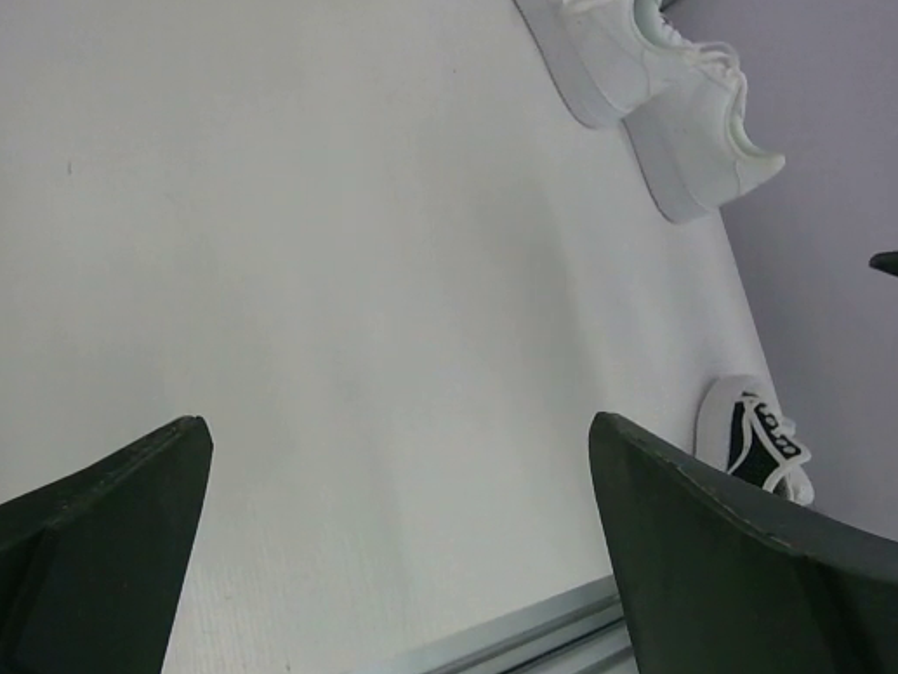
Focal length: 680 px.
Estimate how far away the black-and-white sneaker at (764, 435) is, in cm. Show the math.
Real span ~ 11.1 cm
Endpoints: (701, 406), (810, 456)
Span in the image = sqrt((810 - 701)**2 + (456 - 406)**2) = 120 px
Distance = focal length * real span / span in the image = 680 * 11.1 / 120 = 62.9 cm
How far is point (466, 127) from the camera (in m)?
0.55
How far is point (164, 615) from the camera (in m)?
0.12
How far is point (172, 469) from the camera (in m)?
0.13
